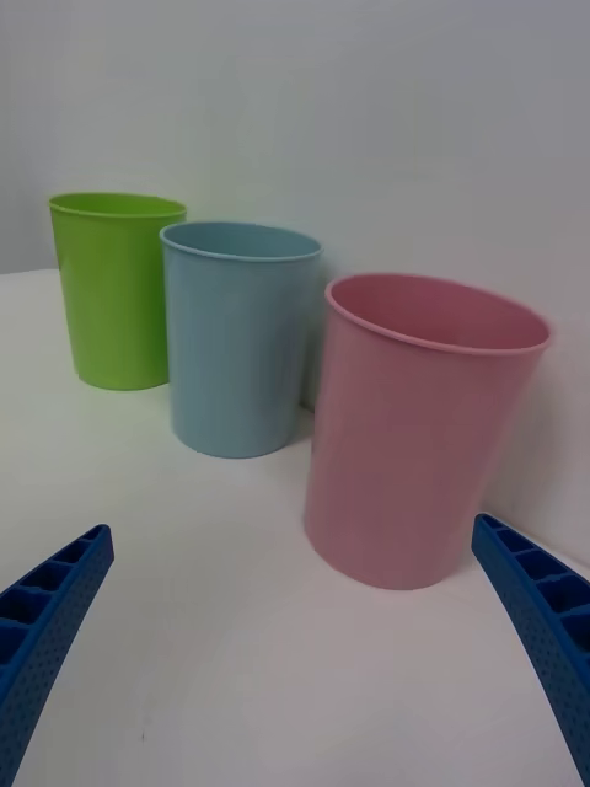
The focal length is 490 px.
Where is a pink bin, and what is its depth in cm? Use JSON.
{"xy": [414, 402], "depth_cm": 31.5}
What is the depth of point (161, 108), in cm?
64.6
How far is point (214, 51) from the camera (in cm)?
55.8
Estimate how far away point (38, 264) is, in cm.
105.5
